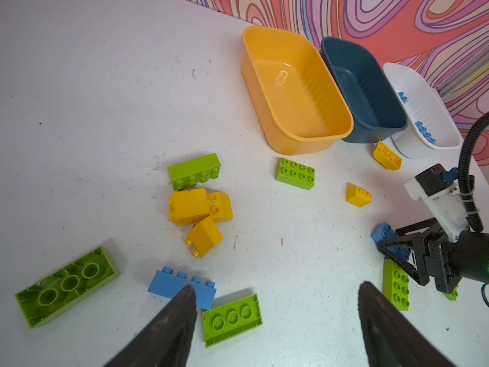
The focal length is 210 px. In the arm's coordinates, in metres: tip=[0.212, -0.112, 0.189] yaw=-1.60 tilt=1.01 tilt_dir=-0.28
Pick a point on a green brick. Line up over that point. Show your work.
Green brick: pixel (235, 317)
Spot straight below the gripper: (216, 300)
Error right in the picture ≈ 0.021 m
Error up in the picture ≈ -0.016 m
Picture right, in the arm's axes = (cos(yaw), sin(yaw)) = (cos(-1.60), sin(-1.60)) = (-0.029, -1.000)
Picture up, in the arm's axes = (-sin(yaw), cos(yaw)) = (1.000, -0.029)
Move = error right · picture right + error up · picture up = 0.021 · (-0.029, -1.000) + (-0.016) · (1.000, -0.029) = (-0.017, -0.021) m
Goal = tip + move = (0.212, -0.112) + (-0.017, -0.021) = (0.195, -0.133) m
Length of the move = √((-0.017)² + (-0.021)²) = 0.027 m
Lined up already (within 0.02 m)? 0.027 ≥ 0.02, so no
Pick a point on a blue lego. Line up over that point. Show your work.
Blue lego: pixel (381, 233)
Spot straight below the gripper: (216, 300)
Error right in the picture ≈ 0.257 m
Error up in the picture ≈ 0.090 m
Picture right, in the arm's axes = (cos(yaw), sin(yaw)) = (cos(-1.60), sin(-1.60)) = (-0.029, -1.000)
Picture up, in the arm's axes = (-sin(yaw), cos(yaw)) = (1.000, -0.029)
Move = error right · picture right + error up · picture up = 0.257 · (-0.029, -1.000) + 0.090 · (1.000, -0.029) = (0.083, -0.260) m
Goal = tip + move = (0.212, -0.112) + (0.083, -0.260) = (0.295, -0.372) m
Length of the move = √(0.083² + (-0.260)²) = 0.273 m
Lined up already (within 0.02 m)? 0.273 ≥ 0.02, so no
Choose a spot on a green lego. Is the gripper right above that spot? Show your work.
Green lego: pixel (53, 294)
Spot straight below the gripper: (216, 300)
Error right in the picture ≈ -0.148 m
Error up in the picture ≈ 0.006 m
Picture right, in the arm's axes = (cos(yaw), sin(yaw)) = (cos(-1.60), sin(-1.60)) = (-0.029, -1.000)
Picture up, in the arm's axes = (-sin(yaw), cos(yaw)) = (1.000, -0.029)
Move = error right · picture right + error up · picture up = -0.148 · (-0.029, -1.000) + 0.006 · (1.000, -0.029) = (0.010, 0.148) m
Goal = tip + move = (0.212, -0.112) + (0.010, 0.148) = (0.222, 0.036) m
Length of the move = √(0.010² + 0.148²) = 0.148 m
Lined up (within 0.02 m)? 0.148 ≥ 0.02, so no
